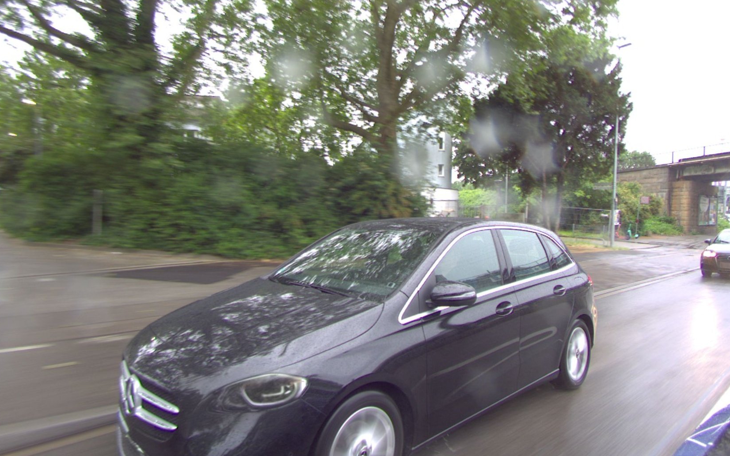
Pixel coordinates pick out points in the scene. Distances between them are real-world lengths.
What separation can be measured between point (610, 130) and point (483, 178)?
1194 inches

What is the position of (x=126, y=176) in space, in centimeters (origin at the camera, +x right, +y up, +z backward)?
(-733, 151, -1315)

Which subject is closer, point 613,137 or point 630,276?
point 630,276

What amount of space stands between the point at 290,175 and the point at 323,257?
41.3 ft

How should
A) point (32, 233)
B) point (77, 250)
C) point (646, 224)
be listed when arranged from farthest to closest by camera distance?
point (646, 224)
point (32, 233)
point (77, 250)

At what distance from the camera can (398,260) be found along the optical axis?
449cm

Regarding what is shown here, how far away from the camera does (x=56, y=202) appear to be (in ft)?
49.6

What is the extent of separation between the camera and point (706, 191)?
4096 centimetres

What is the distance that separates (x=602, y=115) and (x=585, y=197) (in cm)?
1381

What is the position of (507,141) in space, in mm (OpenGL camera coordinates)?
(7907, 4650, -24664)

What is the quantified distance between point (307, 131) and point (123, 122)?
13410 millimetres

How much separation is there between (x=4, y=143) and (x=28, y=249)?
32.6ft

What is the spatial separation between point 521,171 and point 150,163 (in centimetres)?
2077

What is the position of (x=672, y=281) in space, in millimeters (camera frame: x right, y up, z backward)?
(7892, -1321, -11613)

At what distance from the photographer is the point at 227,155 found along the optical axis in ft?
50.5

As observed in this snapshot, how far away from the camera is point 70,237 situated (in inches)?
565

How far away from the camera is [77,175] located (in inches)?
640

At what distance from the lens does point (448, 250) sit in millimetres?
3014

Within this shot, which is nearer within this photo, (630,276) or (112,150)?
(630,276)

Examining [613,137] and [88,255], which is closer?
[88,255]

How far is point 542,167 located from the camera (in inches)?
918

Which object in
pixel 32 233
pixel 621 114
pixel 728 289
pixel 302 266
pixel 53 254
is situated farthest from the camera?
pixel 621 114

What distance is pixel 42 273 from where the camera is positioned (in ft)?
31.2
